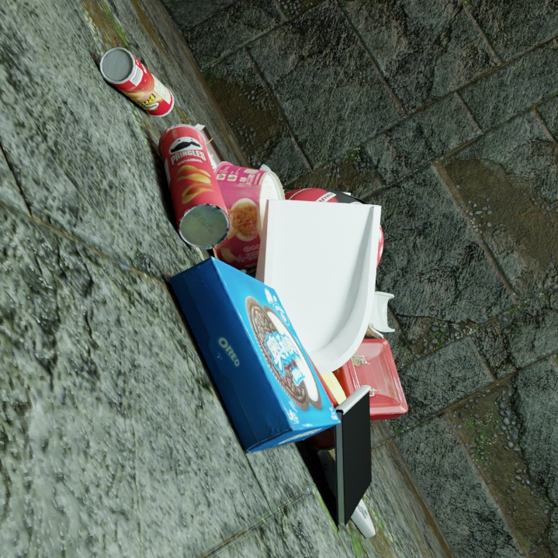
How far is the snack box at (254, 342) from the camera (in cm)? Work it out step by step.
Edges: (212, 257), (294, 442)
Real span parallel to the image plane ≈ 22.9 cm
Span in the image = sqrt((294 - 212)^2 + (442 - 257)^2) = 202 px
Focal length ≈ 710 px
Distance from the camera = focal length * real span / span in the image = 710 * 22.9 / 202 = 80.5 cm
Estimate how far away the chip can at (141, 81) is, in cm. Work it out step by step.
Edges: (104, 53), (167, 114)
Real span parallel to the image plane ≈ 13.2 cm
Span in the image = sqrt((167 - 104)^2 + (114 - 53)^2) = 88 px
Distance from the camera = focal length * real span / span in the image = 710 * 13.2 / 88 = 106.5 cm
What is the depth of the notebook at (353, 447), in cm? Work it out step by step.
Edges: (349, 395), (349, 519)
Real span parallel to the image plane ≈ 17.5 cm
Span in the image = 519 - 395 = 124 px
Distance from the camera = focal length * real span / span in the image = 710 * 17.5 / 124 = 100.2 cm
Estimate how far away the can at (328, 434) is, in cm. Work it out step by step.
Edges: (321, 375), (312, 447)
Real span parallel to the image plane ≈ 10.0 cm
Span in the image = sqrt((321 - 312)^2 + (447 - 375)^2) = 73 px
Distance from the camera = focal length * real span / span in the image = 710 * 10.0 / 73 = 97.3 cm
